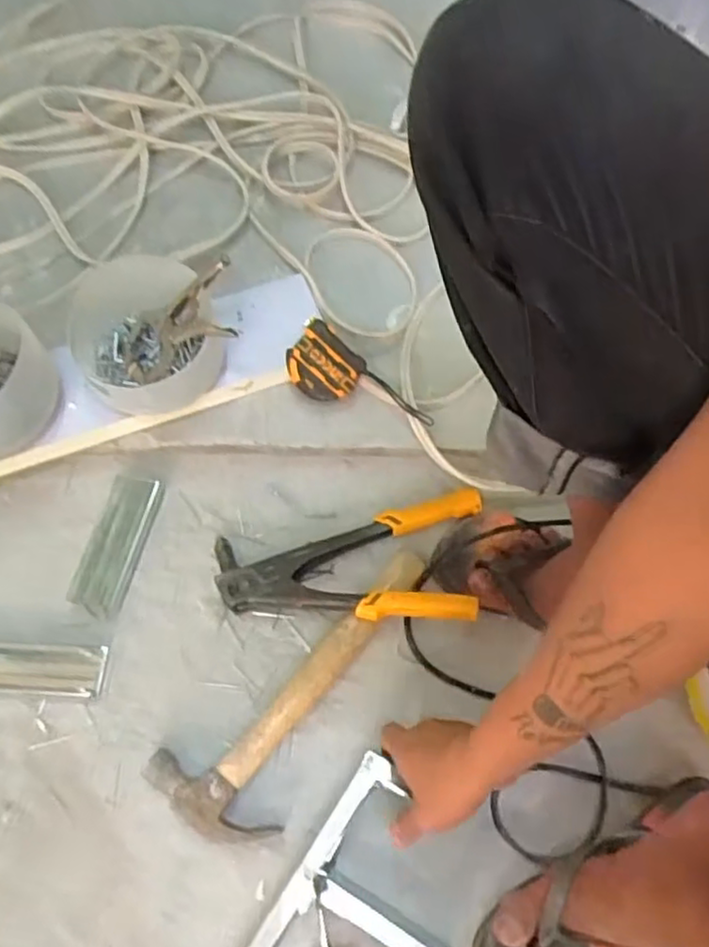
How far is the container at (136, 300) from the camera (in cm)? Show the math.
Opposite edges: (67, 337), (233, 338)
Physical size ≈ 16.9 cm
Size in pixels = √((233 − 67)² + (338 − 337)²) = 166 px
Focal length ≈ 680 px
Depth = focal length × physical size / size in pixels = 680 × 16.9 / 166 = 69.2 cm
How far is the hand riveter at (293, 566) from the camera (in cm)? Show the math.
Opposite edges: (224, 603), (474, 598)
Physical size ≈ 25.2 cm
Size in pixels = √((474 − 224)² + (603 − 598)²) = 250 px
Depth = focal length × physical size / size in pixels = 680 × 25.2 / 250 = 68.5 cm
